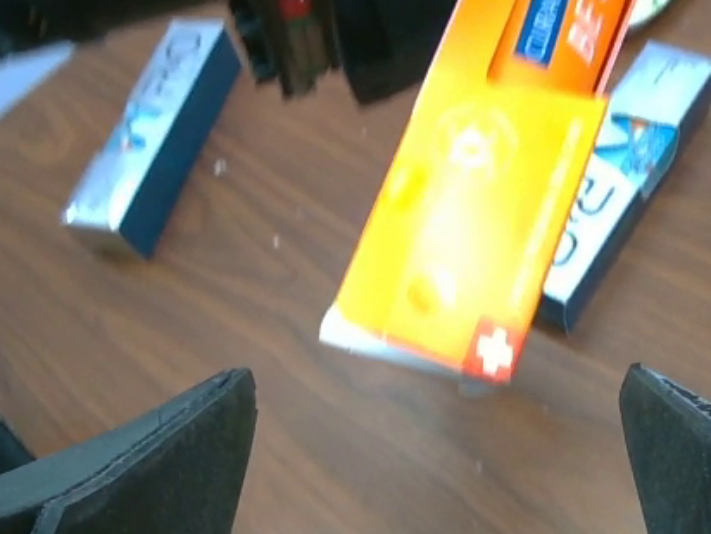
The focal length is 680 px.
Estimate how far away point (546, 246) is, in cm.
13.3
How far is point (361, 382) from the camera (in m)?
0.392
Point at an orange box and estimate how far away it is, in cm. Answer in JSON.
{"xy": [453, 258], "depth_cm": 13.0}
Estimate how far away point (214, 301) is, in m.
0.436
